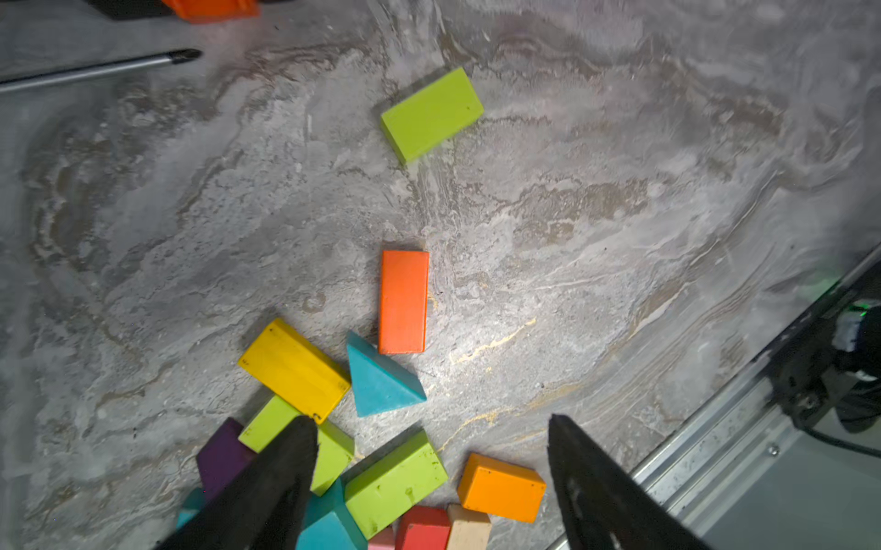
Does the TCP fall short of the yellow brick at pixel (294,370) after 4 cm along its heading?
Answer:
yes
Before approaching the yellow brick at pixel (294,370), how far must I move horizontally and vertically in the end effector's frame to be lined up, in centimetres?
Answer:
8.1 cm to the left, 4.7 cm down
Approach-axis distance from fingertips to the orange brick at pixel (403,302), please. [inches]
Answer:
3.7 in
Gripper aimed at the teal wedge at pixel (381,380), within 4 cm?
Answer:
no
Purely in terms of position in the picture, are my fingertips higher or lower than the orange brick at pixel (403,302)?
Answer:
lower
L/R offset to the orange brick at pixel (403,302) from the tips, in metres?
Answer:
0.019 m to the left
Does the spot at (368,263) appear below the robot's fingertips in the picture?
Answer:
no
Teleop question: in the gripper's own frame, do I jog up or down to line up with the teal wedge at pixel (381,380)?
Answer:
down
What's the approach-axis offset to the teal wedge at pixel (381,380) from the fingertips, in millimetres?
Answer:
65 mm
